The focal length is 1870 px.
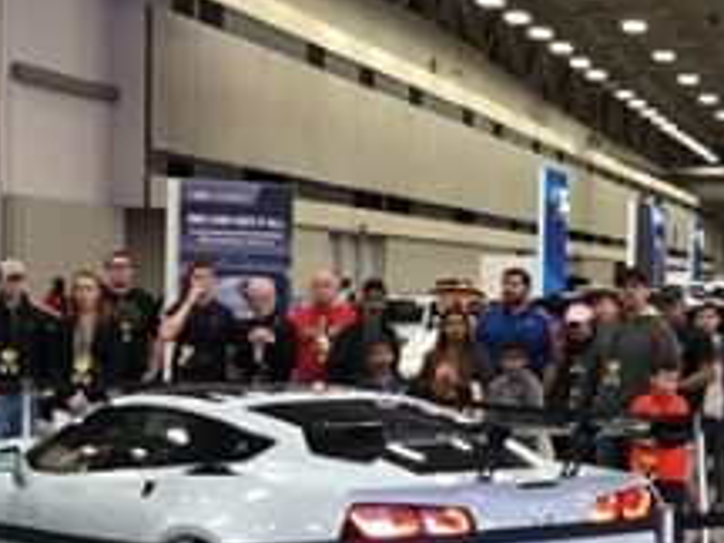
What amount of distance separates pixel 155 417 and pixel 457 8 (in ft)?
108

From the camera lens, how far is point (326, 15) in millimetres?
30134

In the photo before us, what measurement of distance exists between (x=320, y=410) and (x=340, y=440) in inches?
18.0

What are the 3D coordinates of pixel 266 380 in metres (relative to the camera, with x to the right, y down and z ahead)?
(-0.61, 0.71, 12.14)

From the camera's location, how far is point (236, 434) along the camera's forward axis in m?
7.29

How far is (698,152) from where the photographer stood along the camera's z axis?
74.5 m

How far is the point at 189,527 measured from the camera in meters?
6.89

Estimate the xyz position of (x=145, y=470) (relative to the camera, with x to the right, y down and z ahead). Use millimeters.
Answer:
(-859, 797, 7497)

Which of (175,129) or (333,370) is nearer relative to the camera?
(333,370)

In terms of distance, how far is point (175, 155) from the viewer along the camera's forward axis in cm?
2200

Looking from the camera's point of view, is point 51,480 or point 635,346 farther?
point 635,346

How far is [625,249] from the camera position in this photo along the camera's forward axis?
59405 millimetres

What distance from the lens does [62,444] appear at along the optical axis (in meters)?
8.15

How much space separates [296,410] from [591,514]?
1.33 meters

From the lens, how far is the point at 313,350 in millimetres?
13214

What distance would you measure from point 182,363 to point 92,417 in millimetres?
3904

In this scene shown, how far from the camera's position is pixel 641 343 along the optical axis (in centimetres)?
1056

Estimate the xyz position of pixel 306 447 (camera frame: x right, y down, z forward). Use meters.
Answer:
(-0.21, 0.66, 7.04)

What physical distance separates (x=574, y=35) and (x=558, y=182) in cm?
1535

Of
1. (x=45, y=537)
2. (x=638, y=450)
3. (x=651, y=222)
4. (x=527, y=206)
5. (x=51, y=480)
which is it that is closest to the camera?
(x=45, y=537)

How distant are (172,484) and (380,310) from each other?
6.16 metres

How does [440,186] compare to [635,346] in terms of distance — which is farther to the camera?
[440,186]

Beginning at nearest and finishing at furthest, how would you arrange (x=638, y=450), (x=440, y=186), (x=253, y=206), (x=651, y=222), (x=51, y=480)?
(x=51, y=480) → (x=638, y=450) → (x=253, y=206) → (x=651, y=222) → (x=440, y=186)
